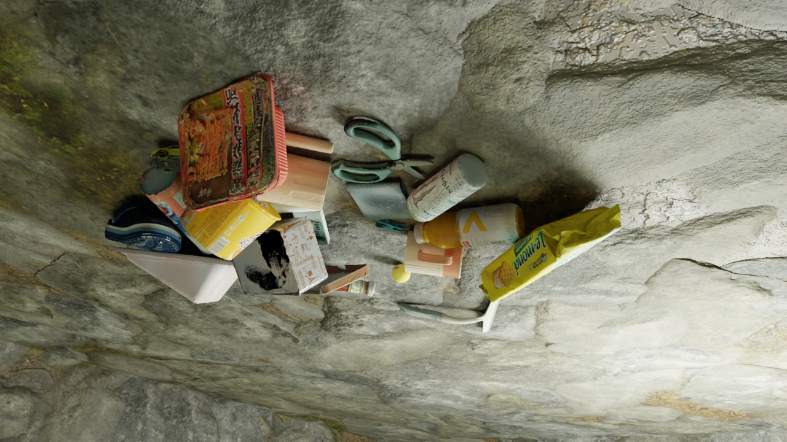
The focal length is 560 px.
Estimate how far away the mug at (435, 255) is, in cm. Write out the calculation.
Endpoints: (404, 250), (462, 258)
Physical size ≈ 10.8 cm
Apparent size = √((462 - 404)² + (258 - 250)²) = 59 px
Depth = focal length · physical size / apparent size = 560 · 10.8 / 59 = 102.5 cm
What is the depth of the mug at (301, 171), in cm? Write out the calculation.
Endpoints: (305, 135), (289, 206)
Physical size ≈ 11.4 cm
Apparent size = √((305 - 289)² + (206 - 135)²) = 73 px
Depth = focal length · physical size / apparent size = 560 · 11.4 / 73 = 87.5 cm
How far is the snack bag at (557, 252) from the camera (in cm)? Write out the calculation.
Endpoints: (480, 287), (618, 205)
Physical size ≈ 27.5 cm
Apparent size = √((618 - 480)² + (287 - 205)²) = 161 px
Depth = focal length · physical size / apparent size = 560 · 27.5 / 161 = 95.7 cm
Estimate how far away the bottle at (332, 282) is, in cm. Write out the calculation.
Endpoints: (285, 294), (366, 293)
Physical size ≈ 18.3 cm
Apparent size = √((366 - 285)² + (294 - 293)²) = 81 px
Depth = focal length · physical size / apparent size = 560 · 18.3 / 81 = 126.5 cm
